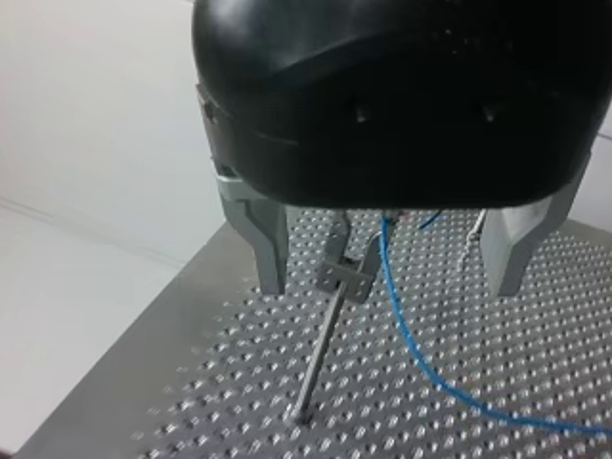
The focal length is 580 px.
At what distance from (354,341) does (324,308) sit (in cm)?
4.3

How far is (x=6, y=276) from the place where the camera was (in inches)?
57.69

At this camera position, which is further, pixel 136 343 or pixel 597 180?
pixel 597 180

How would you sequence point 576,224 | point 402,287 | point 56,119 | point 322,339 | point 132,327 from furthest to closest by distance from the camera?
point 56,119, point 576,224, point 402,287, point 132,327, point 322,339

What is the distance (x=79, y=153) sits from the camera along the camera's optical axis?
1550 mm

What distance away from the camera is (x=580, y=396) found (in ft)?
1.523

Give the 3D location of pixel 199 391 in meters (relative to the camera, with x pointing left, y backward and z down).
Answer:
(0.068, -0.378, 0.104)

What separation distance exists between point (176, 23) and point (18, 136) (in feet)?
1.855

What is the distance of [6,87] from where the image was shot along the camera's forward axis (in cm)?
151.0

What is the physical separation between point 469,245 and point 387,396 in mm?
290

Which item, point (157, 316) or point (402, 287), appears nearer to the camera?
point (157, 316)

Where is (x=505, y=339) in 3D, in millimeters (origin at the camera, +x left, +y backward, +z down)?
(-179, -510, 99)

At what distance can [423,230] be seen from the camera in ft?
2.152

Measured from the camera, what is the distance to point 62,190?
63.70 inches

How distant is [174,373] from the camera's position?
0.387 metres

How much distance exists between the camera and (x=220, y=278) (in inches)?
19.19

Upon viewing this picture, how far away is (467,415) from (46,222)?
1536 millimetres

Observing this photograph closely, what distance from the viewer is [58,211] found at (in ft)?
5.430

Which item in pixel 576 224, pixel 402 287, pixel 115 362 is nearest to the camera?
pixel 115 362

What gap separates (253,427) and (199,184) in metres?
1.191

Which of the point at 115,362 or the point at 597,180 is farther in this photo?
the point at 597,180

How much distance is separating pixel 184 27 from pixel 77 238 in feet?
2.244

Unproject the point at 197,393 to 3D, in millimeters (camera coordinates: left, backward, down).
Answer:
(69, -377, 105)
